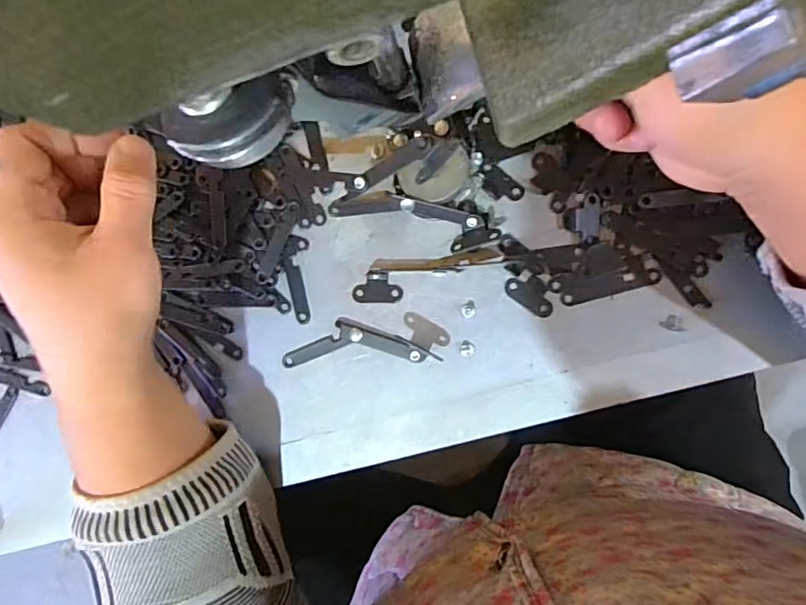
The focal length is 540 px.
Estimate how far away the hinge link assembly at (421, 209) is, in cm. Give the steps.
Edge pixels: (333, 202), (499, 239)
True size ≈ 9.6 cm
Size in the image = √((499 − 333)² + (239 − 202)²) = 170 px
Depth = focal length × true size ÷ size in the image = 540 × 9.6 ÷ 170 = 30.5 cm
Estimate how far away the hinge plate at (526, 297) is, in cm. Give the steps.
Edge pixels: (508, 279), (553, 311)
True size ≈ 3.0 cm
Size in the image = √((553 − 508)² + (311 − 279)²) = 55 px
Depth = focal length × true size ÷ size in the image = 540 × 3.0 ÷ 55 = 29.5 cm
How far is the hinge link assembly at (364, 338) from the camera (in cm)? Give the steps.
Edge pixels: (282, 363), (441, 357)
True size ≈ 9.3 cm
Size in the image = √((441 − 282)² + (363 − 357)²) = 159 px
Depth = focal length × true size ÷ size in the image = 540 × 9.3 ÷ 159 = 31.6 cm
